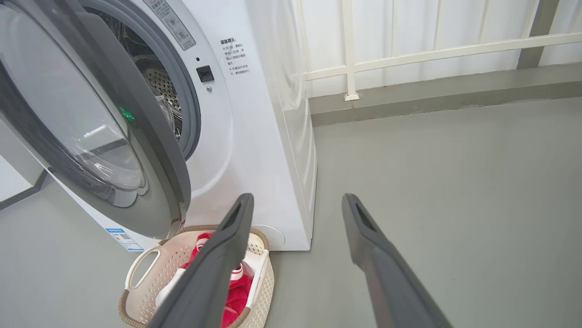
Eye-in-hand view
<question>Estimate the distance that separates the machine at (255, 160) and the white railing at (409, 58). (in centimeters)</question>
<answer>102.6</answer>
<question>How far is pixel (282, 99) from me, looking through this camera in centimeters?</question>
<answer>41.6</answer>
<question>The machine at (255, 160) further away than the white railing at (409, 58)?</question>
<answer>no</answer>
